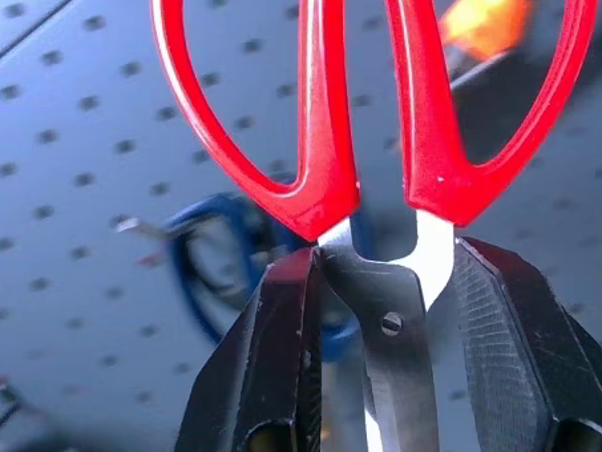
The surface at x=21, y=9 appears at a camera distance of 262 mm.
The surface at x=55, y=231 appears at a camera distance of 282 mm.
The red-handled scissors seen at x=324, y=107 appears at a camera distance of 90 mm.
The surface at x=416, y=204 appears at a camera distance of 94 mm.
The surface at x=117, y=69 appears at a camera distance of 265 mm.
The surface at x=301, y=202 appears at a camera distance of 97 mm.
